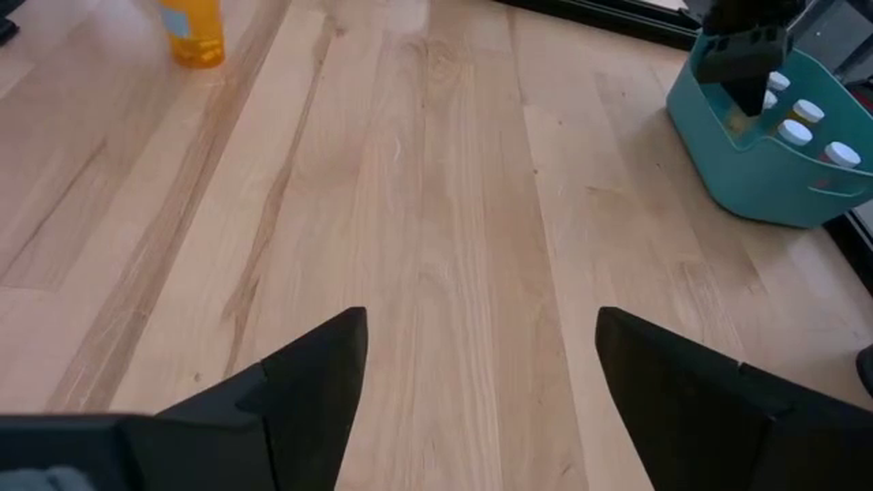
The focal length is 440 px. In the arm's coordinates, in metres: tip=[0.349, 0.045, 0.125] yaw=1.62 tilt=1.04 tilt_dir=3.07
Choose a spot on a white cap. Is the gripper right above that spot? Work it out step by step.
White cap: pixel (795, 134)
Spot straight below the gripper: (402, 456)
Error right in the picture ~ 0.321 m
Error up in the picture ~ 0.261 m
Picture right, in the arm's axes = (cos(yaw), sin(yaw)) = (cos(1.62), sin(1.62)) = (-0.049, 0.999)
Picture up, in the arm's axes = (-sin(yaw), cos(yaw)) = (-0.999, -0.049)
Move = error right * picture right + error up * picture up = 0.321 * (-0.049, 0.999) + 0.261 * (-0.999, -0.049) = (-0.276, 0.308) m
Goal = tip + move = (0.349, 0.045) + (-0.276, 0.308) = (0.073, 0.353) m
Distance to move = sqrt((-0.276)**2 + 0.308**2) = 0.414 m
Lined up (within 0.02 m)? 0.414 >= 0.02, so no
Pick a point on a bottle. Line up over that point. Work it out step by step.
Bottle: pixel (198, 42)
Spot straight below the gripper: (402, 456)
Error right in the picture ~ -0.178 m
Error up in the picture ~ 0.277 m
Picture right, in the arm's axes = (cos(yaw), sin(yaw)) = (cos(1.62), sin(1.62)) = (-0.049, 0.999)
Picture up, in the arm's axes = (-sin(yaw), cos(yaw)) = (-0.999, -0.049)
Move = error right * picture right + error up * picture up = -0.178 * (-0.049, 0.999) + 0.277 * (-0.999, -0.049) = (-0.268, -0.191) m
Goal = tip + move = (0.349, 0.045) + (-0.268, -0.191) = (0.081, -0.146) m
Distance to move = sqrt((-0.268)**2 + (-0.191)**2) = 0.329 m
Lined up before moving (within 0.02 m)? 0.329 >= 0.02, so no
